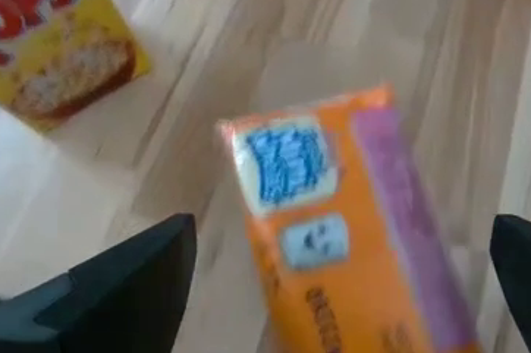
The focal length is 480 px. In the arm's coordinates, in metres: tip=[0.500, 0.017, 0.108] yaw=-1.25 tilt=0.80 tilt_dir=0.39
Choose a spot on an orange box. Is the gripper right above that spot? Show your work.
Orange box: pixel (348, 252)
Spot straight below the gripper: (350, 237)
Gap right in the picture ≈ -0.001 m
Gap up in the picture ≈ -0.007 m
Picture right, in the arm's axes = (cos(yaw), sin(yaw)) = (cos(-1.25), sin(-1.25)) = (0.315, -0.949)
Picture up, in the arm's axes = (-sin(yaw), cos(yaw)) = (0.949, 0.315)
Move = gap right × picture right + gap up × picture up = -0.001 × (0.315, -0.949) + (-0.007) × (0.949, 0.315) = (-0.007, -0.001) m
Goal = tip + move = (0.500, 0.017) + (-0.007, -0.001) = (0.493, 0.016) m
Length of the move = √((-0.007)² + (-0.001)²) = 0.007 m
Lined up (within 0.02 m)? 0.007 < 0.02, so yes
